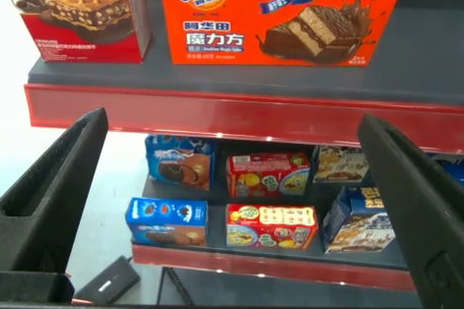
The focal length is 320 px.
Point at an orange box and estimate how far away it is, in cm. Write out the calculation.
Position in the image: (286, 9)
Edges: (165, 13), (391, 13)
Size in pixels = 391 - 165 = 226 px
Actual size ≈ 15.7 cm
Depth = focal length × actual size / size in pixels = 320 × 15.7 / 226 = 22.2 cm
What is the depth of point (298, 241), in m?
0.504
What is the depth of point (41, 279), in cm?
6.5
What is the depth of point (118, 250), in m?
0.955
